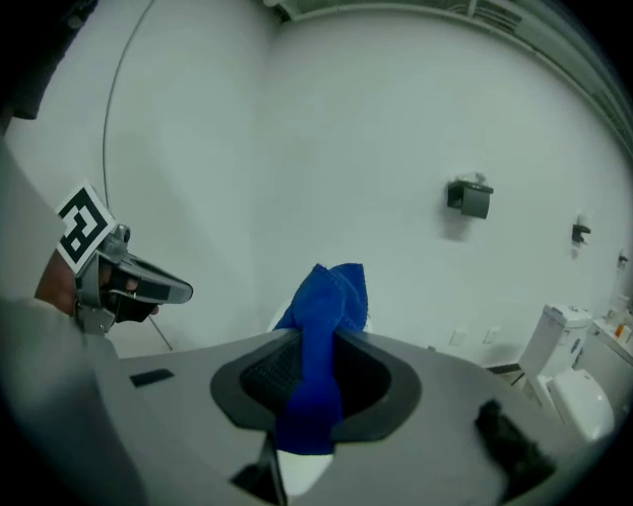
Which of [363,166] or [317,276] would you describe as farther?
[363,166]

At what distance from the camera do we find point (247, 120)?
0.666 metres

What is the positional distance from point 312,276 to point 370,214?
0.634 metres

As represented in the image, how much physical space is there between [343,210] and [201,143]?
71.6 centimetres

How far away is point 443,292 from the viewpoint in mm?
611

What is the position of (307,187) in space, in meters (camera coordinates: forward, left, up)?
(0.731, 0.046, 0.329)

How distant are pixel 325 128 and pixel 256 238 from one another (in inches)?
28.17

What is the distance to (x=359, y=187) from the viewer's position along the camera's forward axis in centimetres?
65.5

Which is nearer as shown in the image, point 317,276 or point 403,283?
point 317,276

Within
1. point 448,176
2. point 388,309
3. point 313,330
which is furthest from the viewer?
point 388,309

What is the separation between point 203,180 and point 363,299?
784mm

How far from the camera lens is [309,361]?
0.090 metres

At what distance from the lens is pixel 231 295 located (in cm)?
81.0

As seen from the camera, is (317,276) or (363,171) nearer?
(317,276)

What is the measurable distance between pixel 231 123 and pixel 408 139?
2.849 feet

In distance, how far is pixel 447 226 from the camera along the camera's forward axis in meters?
0.558

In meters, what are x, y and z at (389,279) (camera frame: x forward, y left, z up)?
(0.692, -0.352, -0.130)

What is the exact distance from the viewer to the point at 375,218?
26.04 inches

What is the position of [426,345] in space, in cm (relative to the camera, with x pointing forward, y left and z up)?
(68.0, -62.0, -52.9)

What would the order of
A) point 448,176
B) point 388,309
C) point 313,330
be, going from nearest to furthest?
point 313,330
point 448,176
point 388,309

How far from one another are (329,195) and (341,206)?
0.265 ft

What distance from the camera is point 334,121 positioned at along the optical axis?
0.613 meters

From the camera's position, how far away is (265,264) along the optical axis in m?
0.908
